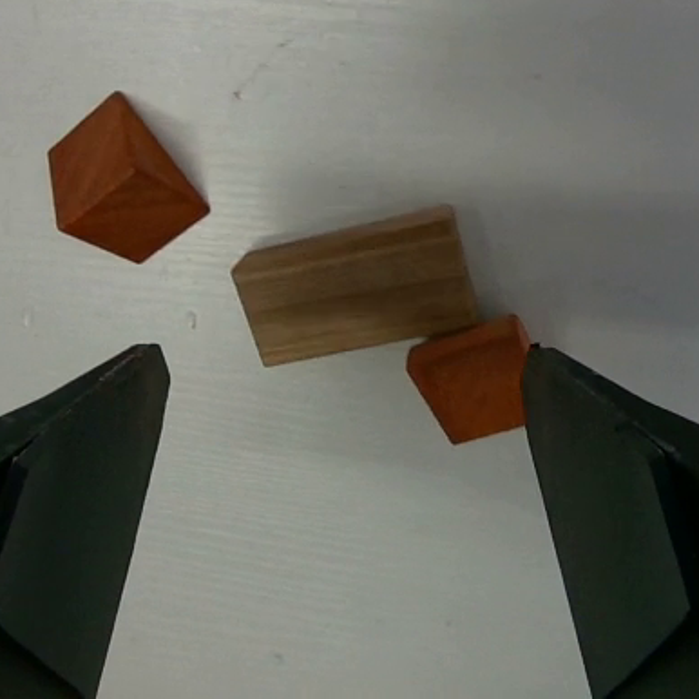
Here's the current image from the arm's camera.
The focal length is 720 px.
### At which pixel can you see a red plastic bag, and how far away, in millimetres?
This image doesn't seem to have a red plastic bag in it.

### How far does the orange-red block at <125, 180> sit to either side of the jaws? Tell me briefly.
About 53 mm left.

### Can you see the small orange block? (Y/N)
Y

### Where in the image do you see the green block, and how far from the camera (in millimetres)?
I can't spot any green block.

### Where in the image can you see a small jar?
I don't see the small jar anywhere in the frame.

